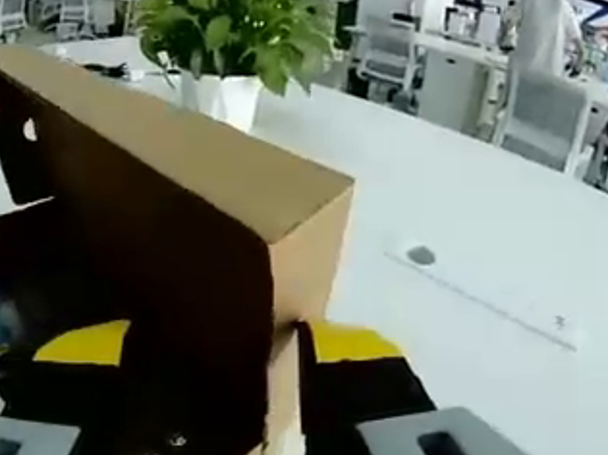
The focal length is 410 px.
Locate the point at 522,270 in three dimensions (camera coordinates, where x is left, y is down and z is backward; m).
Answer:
(-0.310, 0.074, -0.519)

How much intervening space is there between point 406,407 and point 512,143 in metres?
2.129

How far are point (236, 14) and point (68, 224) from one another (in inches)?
18.44

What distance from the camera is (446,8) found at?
5.091m

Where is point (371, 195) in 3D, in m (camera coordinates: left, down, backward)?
(-0.108, -0.048, -0.645)

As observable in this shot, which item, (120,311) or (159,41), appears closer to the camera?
(120,311)

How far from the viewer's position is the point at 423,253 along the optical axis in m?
0.530

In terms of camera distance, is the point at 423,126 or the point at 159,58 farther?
the point at 423,126

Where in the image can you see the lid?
[176,172]

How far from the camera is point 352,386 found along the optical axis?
0.279ft

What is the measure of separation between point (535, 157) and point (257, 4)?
5.618 feet

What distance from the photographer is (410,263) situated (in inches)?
19.98

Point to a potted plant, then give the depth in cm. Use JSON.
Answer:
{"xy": [234, 27], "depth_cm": 61.5}

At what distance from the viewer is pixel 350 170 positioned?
708mm

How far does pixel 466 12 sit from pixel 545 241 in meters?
5.555

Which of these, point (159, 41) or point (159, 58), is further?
point (159, 58)

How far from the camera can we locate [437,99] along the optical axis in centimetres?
298.4

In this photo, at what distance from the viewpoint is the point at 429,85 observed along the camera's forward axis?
9.747 feet

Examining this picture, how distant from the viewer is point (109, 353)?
3.42 inches
